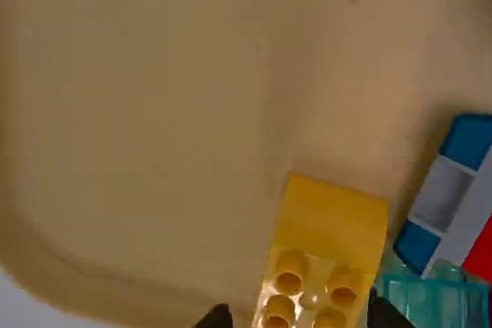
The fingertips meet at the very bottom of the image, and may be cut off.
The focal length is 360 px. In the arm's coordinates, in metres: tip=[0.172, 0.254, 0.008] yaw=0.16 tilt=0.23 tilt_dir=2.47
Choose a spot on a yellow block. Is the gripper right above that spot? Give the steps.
Yellow block: pixel (321, 265)
Spot straight below the gripper: (308, 288)
Offset right in the image ≈ 0.004 m
Offset up in the image ≈ 0.007 m
Image right, in the arm's axes = (cos(yaw), sin(yaw)) = (cos(0.16), sin(0.16)) = (0.987, 0.159)
Image up, in the arm's axes = (-sin(yaw), cos(yaw)) = (-0.159, 0.987)
Move = offset right · image right + offset up · image up = 0.004 · (0.987, 0.159) + 0.007 · (-0.159, 0.987) = (0.003, 0.008) m
Goal = tip + move = (0.172, 0.254) + (0.003, 0.008) = (0.175, 0.262) m
Distance to move = √(0.003² + 0.008²) = 0.009 m
Lined up (within 0.02 m)? 0.009 < 0.02, so yes
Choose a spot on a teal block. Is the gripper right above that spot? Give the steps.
Teal block: pixel (439, 320)
Spot straight below the gripper: (308, 288)
Offset right in the image ≈ 0.041 m
Offset up in the image ≈ -0.013 m
Image right, in the arm's axes = (cos(yaw), sin(yaw)) = (cos(0.16), sin(0.16)) = (0.987, 0.159)
Image up, in the arm's axes = (-sin(yaw), cos(yaw)) = (-0.159, 0.987)
Move = offset right · image right + offset up · image up = 0.041 · (0.987, 0.159) + (-0.013) · (-0.159, 0.987) = (0.043, -0.006) m
Goal = tip + move = (0.172, 0.254) + (0.043, -0.006) = (0.215, 0.248) m
Distance to move = √(0.043² + (-0.006)²) = 0.043 m
Lined up (within 0.02 m)? 0.043 ≥ 0.02, so no
